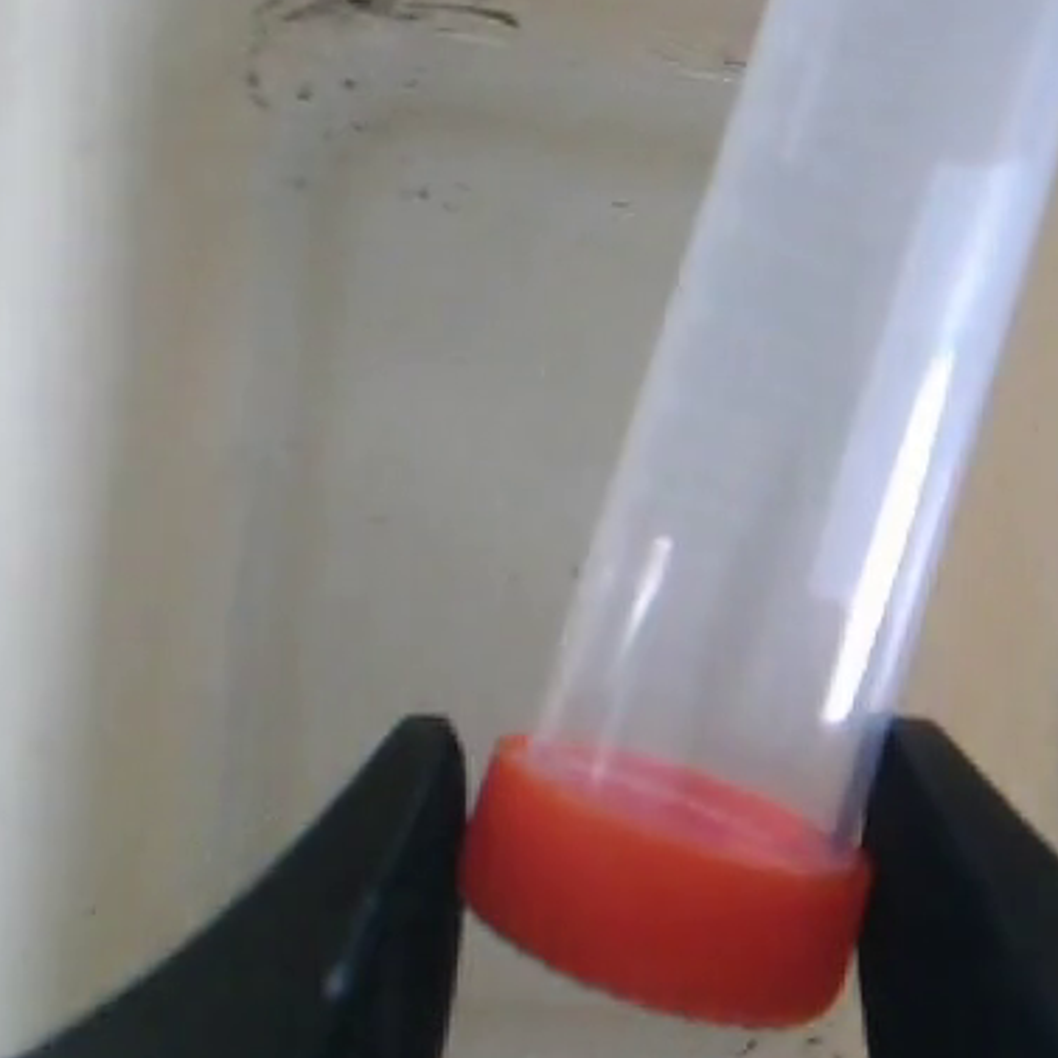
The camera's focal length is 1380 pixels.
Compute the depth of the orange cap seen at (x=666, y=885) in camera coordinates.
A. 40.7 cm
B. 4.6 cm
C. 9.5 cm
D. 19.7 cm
C
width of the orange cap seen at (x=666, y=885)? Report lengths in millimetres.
17 mm
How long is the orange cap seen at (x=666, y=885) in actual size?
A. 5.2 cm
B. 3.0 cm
B
